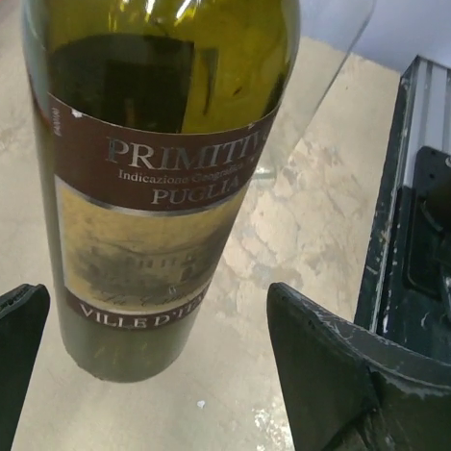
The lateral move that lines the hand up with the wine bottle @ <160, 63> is 0.4 centimeters right.
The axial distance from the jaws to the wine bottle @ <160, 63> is 0.7 centimeters.
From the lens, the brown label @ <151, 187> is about 11.1 centimeters away.
